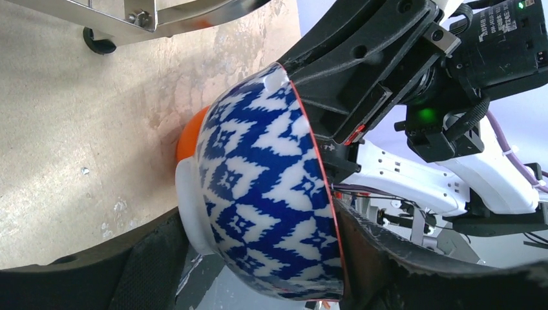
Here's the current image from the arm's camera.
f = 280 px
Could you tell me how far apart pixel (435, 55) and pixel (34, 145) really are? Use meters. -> Looks like 0.266 meters.
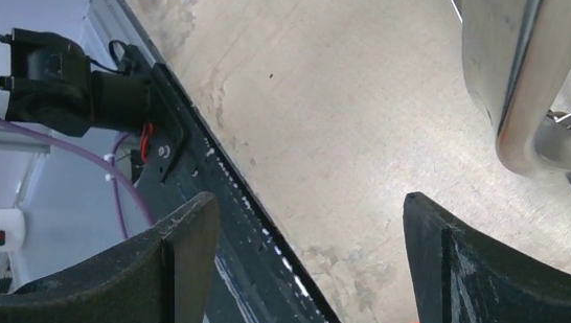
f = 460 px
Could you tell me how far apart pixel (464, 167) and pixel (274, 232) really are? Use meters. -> Looks like 0.170 meters.
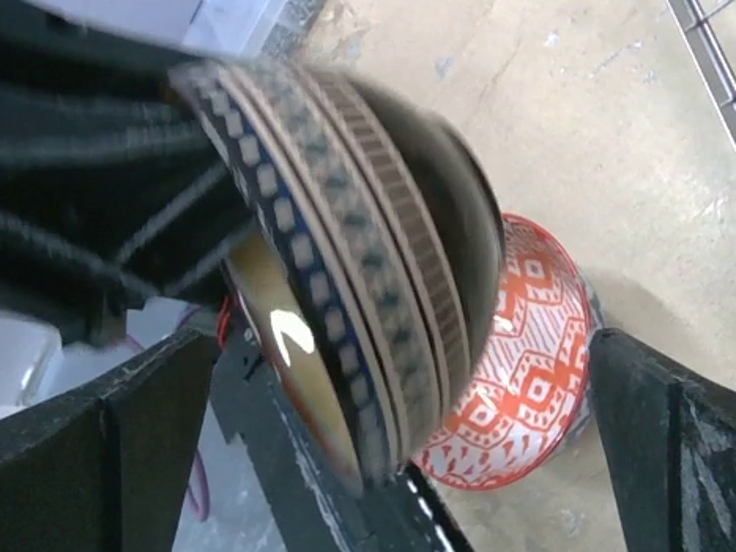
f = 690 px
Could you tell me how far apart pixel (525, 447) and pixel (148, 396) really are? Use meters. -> Looks like 0.222 meters.
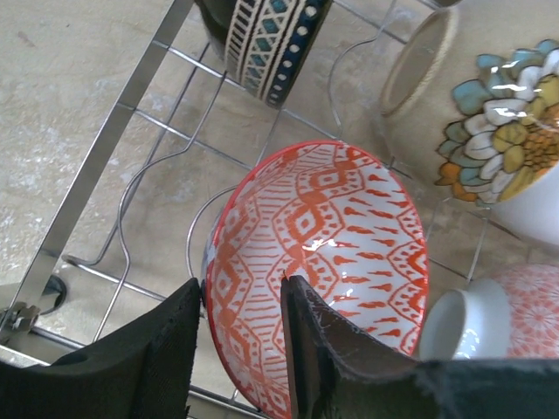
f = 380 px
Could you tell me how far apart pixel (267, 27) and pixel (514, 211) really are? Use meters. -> Looks like 0.166 meters.
